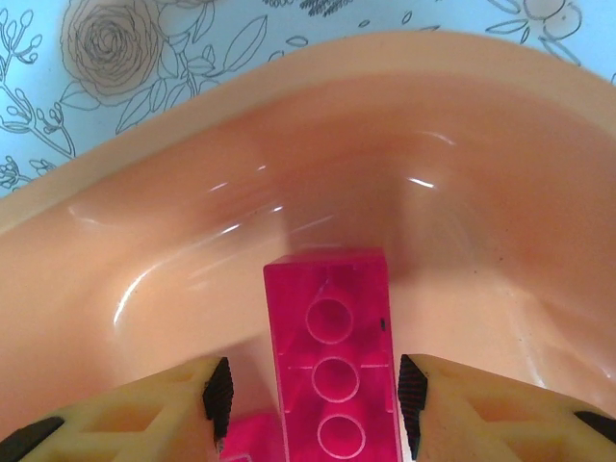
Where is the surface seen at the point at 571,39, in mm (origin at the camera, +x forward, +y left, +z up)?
(104, -73, 54)

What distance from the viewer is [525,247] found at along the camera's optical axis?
0.355 ft

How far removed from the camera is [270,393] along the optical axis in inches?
4.93

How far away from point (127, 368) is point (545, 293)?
13.9 cm

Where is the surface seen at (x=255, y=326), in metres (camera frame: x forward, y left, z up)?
(0.123, 0.018, -0.031)

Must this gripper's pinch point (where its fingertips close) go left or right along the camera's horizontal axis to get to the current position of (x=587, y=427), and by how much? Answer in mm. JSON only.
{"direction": "right", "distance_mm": 42}

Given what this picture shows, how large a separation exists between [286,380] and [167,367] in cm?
5.1

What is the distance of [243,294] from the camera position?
0.122 m

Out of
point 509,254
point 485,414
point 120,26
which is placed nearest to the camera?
point 485,414

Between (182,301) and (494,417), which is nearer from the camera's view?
(494,417)

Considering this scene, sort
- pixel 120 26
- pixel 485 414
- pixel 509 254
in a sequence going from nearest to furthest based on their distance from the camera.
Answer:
pixel 485 414, pixel 509 254, pixel 120 26

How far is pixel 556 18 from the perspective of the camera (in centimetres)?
10.4

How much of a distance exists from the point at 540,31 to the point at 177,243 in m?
0.125

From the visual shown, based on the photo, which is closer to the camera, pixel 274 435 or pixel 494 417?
pixel 494 417

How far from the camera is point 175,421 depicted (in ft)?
0.201

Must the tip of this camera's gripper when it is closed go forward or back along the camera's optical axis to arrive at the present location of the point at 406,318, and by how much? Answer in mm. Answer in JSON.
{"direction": "forward", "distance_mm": 23}

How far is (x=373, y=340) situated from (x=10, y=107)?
15.4cm

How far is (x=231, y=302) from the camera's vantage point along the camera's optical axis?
12.3 cm

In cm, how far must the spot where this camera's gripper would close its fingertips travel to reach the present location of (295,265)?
2.7

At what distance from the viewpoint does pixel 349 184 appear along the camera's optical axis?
11.2cm

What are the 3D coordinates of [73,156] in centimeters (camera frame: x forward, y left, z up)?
(13.6, 8.6, 2.7)

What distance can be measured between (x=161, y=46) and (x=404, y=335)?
0.408ft

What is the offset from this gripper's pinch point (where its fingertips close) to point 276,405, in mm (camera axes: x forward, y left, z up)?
(32, 13, -23)

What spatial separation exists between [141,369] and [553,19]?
170mm

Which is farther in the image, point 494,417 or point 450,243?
point 450,243

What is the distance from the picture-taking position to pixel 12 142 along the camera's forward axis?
0.459 feet

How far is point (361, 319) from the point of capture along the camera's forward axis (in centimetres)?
9.4
